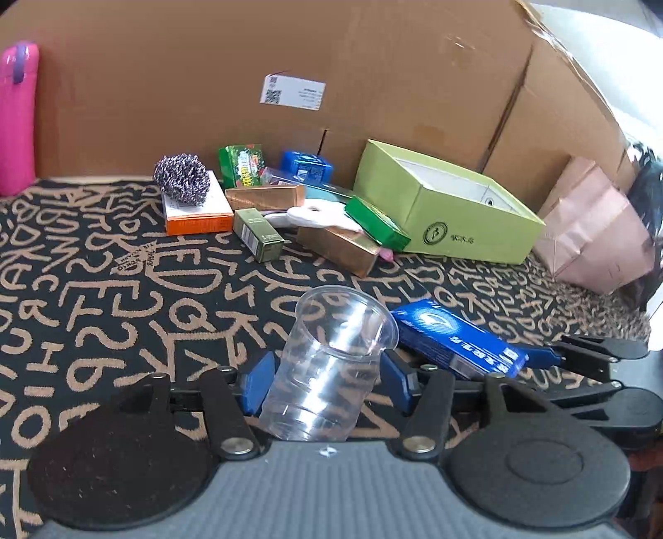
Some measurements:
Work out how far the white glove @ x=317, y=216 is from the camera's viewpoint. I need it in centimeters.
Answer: 28.3 centimeters
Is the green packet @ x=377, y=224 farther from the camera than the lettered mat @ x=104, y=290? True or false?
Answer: True
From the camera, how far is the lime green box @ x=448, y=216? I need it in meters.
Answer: 0.339 meters
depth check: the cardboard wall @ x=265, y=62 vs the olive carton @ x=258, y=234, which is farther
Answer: The cardboard wall
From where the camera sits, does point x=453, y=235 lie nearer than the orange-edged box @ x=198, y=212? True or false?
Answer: False
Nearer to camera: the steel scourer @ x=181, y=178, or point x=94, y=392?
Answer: Point x=94, y=392
